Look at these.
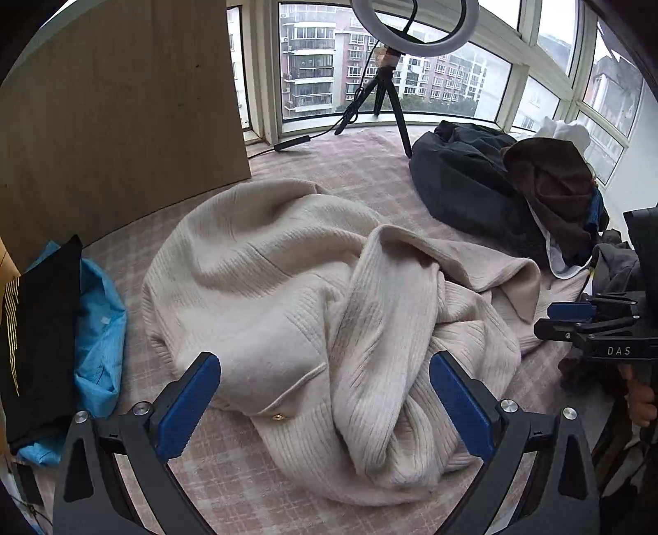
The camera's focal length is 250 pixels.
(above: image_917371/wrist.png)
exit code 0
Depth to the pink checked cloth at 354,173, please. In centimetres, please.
About 38.3 cm
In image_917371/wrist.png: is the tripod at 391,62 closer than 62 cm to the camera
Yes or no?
Yes
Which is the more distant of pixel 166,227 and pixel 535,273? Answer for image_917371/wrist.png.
Pixel 166,227
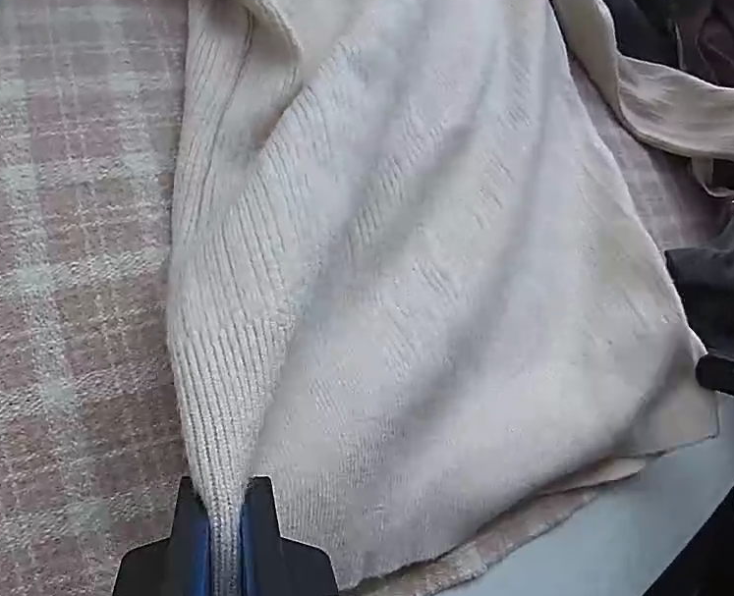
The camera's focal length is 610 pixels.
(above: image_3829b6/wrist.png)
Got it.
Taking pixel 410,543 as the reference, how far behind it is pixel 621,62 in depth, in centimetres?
About 25.5 cm
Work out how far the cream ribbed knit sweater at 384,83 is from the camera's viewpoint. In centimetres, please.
About 25.7 cm
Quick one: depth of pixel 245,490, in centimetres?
About 12.4 cm
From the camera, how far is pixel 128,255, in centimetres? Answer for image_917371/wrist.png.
About 27.1 cm
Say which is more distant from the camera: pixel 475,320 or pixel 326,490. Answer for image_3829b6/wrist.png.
Pixel 475,320
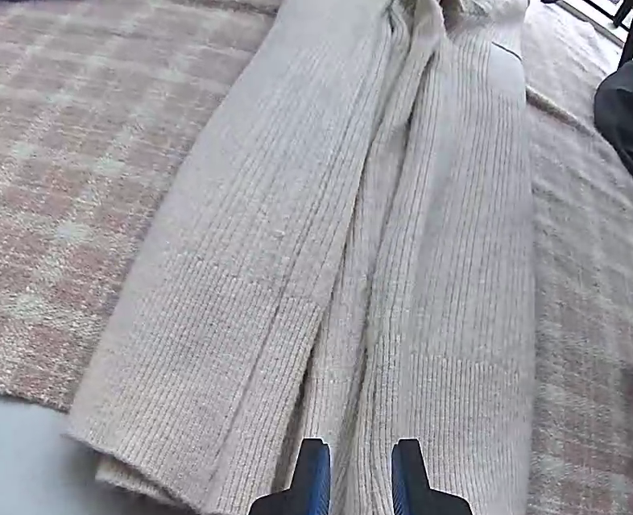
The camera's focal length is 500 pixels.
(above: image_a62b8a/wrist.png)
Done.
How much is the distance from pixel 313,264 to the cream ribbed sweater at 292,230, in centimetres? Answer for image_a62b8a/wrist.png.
About 1.7 cm
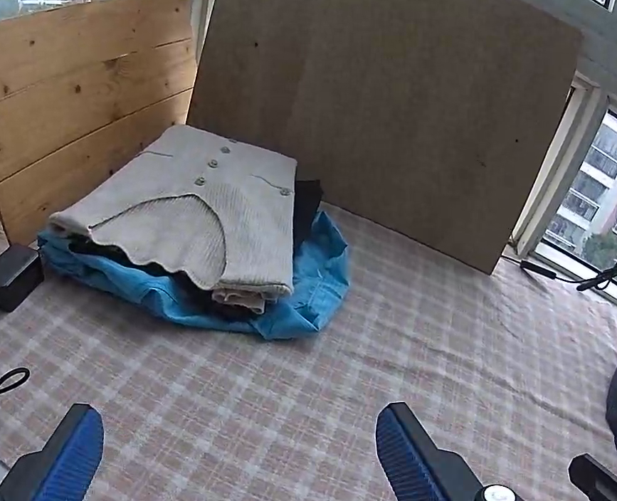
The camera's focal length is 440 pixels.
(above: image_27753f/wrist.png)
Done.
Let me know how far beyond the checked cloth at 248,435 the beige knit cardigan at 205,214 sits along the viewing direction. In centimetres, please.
About 13.3 cm
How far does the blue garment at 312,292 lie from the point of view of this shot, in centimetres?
About 49.2 cm
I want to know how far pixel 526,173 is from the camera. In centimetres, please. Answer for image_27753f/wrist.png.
About 59.4 cm
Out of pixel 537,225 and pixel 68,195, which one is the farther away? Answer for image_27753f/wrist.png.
Pixel 537,225
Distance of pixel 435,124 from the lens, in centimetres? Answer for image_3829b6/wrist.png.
About 28.0 cm
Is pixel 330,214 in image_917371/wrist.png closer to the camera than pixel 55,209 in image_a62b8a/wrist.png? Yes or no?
No
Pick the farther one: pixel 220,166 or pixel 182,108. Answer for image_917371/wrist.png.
Pixel 220,166
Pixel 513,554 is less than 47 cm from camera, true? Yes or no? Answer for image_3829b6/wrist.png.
Yes
